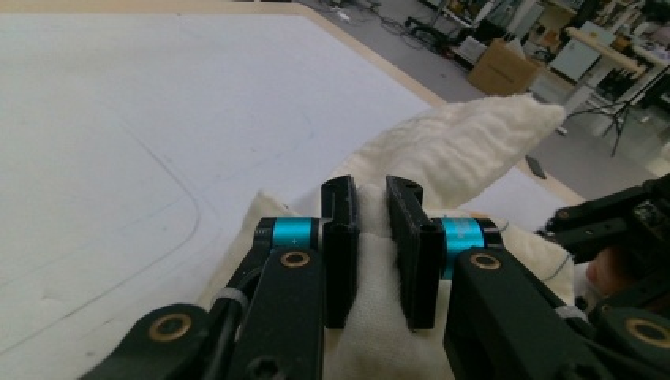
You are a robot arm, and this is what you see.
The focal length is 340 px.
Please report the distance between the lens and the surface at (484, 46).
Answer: 3.062 meters
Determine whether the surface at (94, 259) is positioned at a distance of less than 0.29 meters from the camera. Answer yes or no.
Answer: yes
